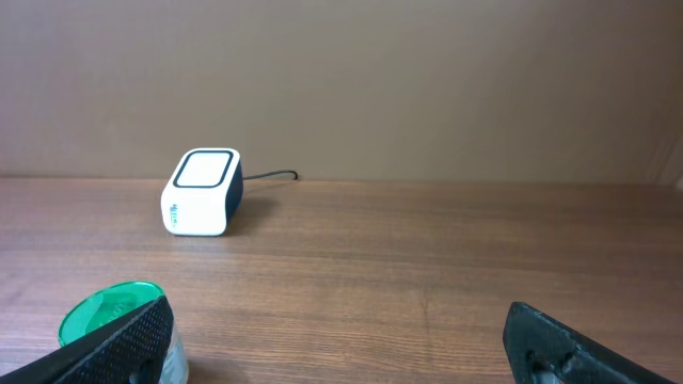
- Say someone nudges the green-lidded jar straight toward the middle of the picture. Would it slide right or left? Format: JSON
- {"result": "right"}
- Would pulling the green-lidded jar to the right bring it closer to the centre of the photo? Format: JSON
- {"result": "yes"}
